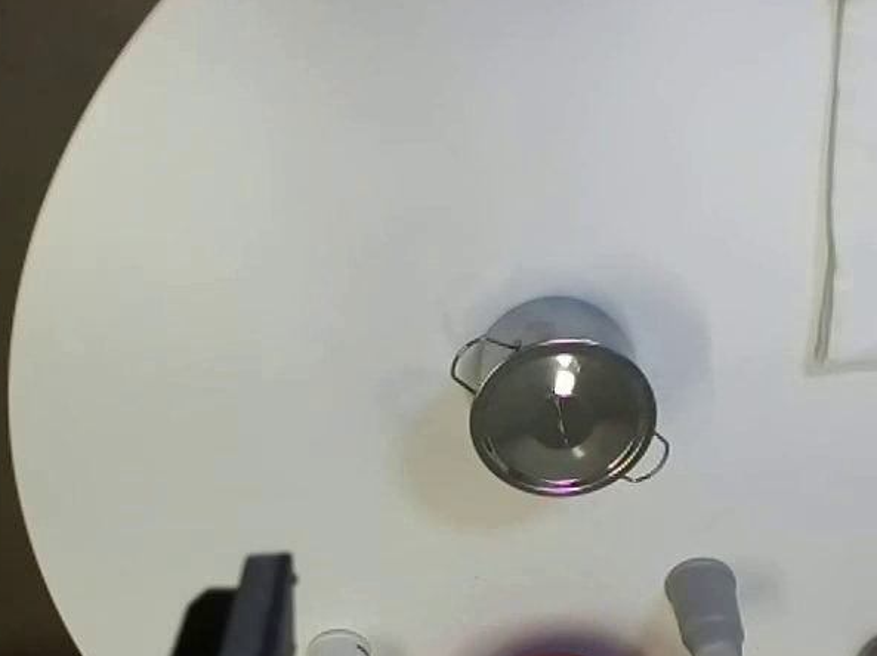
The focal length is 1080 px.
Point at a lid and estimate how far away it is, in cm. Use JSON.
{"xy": [567, 401], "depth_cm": 57.5}
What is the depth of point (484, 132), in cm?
57.1
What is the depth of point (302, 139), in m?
0.58
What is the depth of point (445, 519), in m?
0.72
